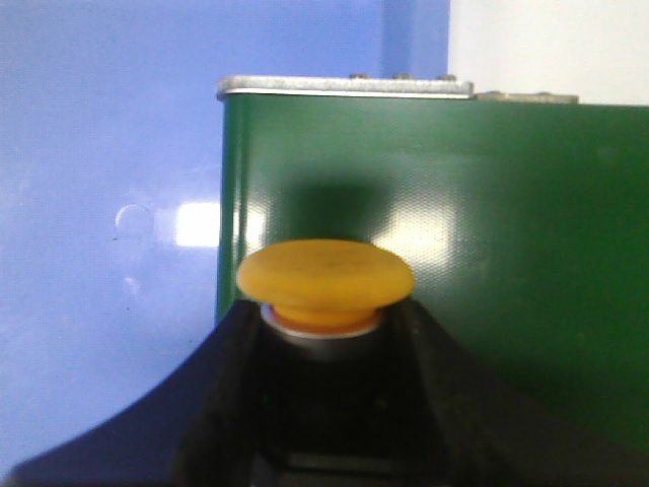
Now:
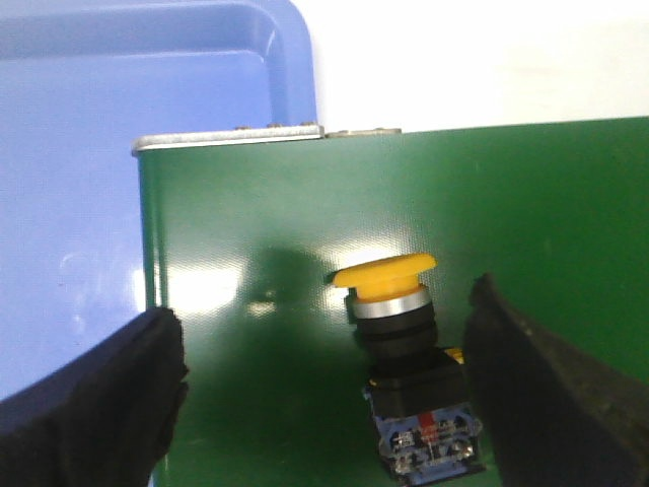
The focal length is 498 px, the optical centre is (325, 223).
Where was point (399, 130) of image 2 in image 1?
[575, 98]
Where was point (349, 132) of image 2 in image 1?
[505, 94]
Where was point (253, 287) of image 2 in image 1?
hidden
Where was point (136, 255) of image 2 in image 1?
[203, 211]
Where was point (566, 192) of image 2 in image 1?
out of view
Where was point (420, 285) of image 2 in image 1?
moved
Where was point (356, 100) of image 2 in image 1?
[489, 54]
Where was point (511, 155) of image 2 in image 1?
out of view
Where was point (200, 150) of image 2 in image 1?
[306, 99]
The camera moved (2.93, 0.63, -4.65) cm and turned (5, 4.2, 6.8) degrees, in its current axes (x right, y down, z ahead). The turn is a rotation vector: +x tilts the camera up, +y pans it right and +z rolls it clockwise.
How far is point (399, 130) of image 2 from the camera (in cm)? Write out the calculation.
In image 1: (575, 98)
Lens distortion: small
Without the rotation = (575, 98) rotated by (-5, -4.2, -6.8) degrees = (514, 121)
Parallax in x = 514 - 399 = 115 px
Pixels from centre = 514 - 325 = 189 px
Depth = (focal length × move right - pixels from centre × move ahead) / parallax = (498 × 2.93 - 189 × (-4.65)) / 115 = (1459.14 - (-878.85)) / 115 = 2337.99 / 115 = 20.3 cm
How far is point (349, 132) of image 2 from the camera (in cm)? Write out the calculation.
In image 1: (505, 94)
Lens distortion: small
Without the rotation = (505, 94) rotated by (-5, -4.2, -6.8) degrees = (449, 124)
Parallax in x = 449 - 349 = 100 px
Pixels from centre = 449 - 325 = 124 px
Depth = (focal length × move right - pixels from centre × move ahead) / parallax = (498 × 2.93 - 124 × (-4.65)) / 100 = (1459.14 - (-576.6)) / 100 = 2035.74 / 100 = 20.4 cm
